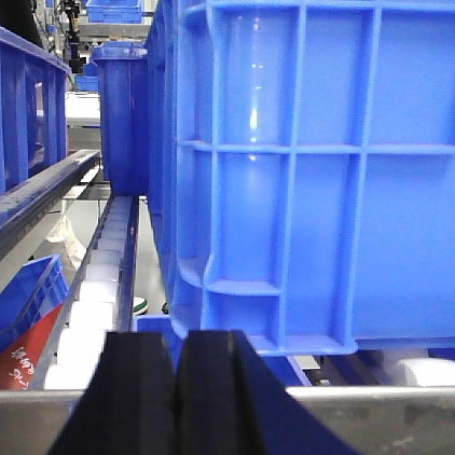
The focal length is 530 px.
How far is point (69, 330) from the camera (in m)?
0.29
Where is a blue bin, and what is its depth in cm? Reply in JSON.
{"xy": [122, 60], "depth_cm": 57.3}
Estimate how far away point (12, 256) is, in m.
0.45
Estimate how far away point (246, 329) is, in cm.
23.5
